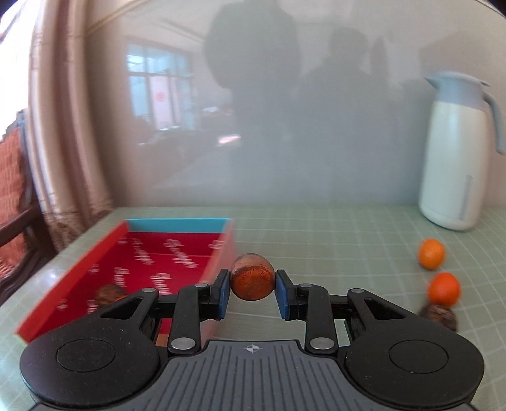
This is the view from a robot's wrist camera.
Query: With x increasing rightward in the image, would sorting the list [the dark brown fruit at (252,279), the orange fruit at (431,253)] by descending x leave it unchanged?
Result: no
Query: If a pan meant to centre the red box at (164,254) went the right way but far too far, which edge of the view would the red box at (164,254) drift toward, left or right?
Result: right
Query: The orange fruit at (431,253) would fall on which page of a book spread, left or right, if the image is printed as-is?
Result: right
